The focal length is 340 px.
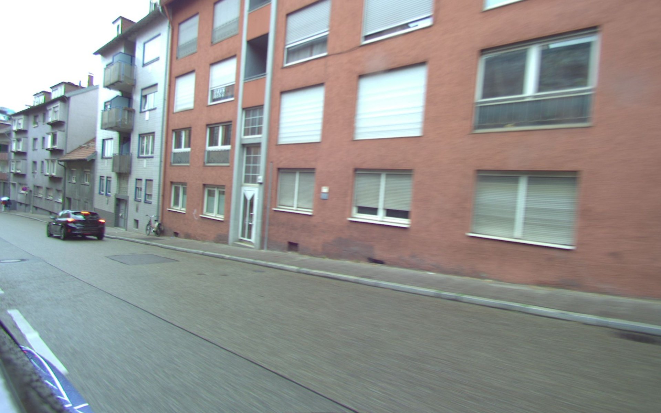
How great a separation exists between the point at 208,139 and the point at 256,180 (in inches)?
142

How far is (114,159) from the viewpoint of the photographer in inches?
936

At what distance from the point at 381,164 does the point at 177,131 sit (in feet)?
42.8

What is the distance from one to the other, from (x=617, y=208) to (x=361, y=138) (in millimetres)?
6089

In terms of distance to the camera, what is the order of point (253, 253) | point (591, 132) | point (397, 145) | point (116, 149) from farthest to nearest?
point (116, 149), point (253, 253), point (397, 145), point (591, 132)

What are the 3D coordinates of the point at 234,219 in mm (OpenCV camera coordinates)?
(-3738, 559, 14203)

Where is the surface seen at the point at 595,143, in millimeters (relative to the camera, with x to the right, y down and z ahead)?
(5087, -1131, 6463)

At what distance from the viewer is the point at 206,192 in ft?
53.3

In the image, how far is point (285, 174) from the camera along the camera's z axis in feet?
41.0

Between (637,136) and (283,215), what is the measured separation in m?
9.52

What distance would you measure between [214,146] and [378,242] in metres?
9.68

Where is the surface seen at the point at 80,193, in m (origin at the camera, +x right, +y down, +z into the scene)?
(-21.13, -0.97, 29.59)

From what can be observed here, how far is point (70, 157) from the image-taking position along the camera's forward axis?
105 feet

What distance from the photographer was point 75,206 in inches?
1211

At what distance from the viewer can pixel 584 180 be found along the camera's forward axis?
6569 millimetres

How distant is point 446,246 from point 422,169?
6.52 ft

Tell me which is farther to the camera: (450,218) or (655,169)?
(450,218)

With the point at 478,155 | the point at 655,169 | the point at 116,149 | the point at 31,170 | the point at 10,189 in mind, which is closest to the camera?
the point at 655,169

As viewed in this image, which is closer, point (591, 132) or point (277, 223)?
point (591, 132)

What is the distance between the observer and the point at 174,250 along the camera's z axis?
13813mm

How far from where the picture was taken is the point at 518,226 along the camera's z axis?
742 centimetres

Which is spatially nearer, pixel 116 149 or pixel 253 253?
pixel 253 253

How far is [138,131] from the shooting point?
70.3 ft
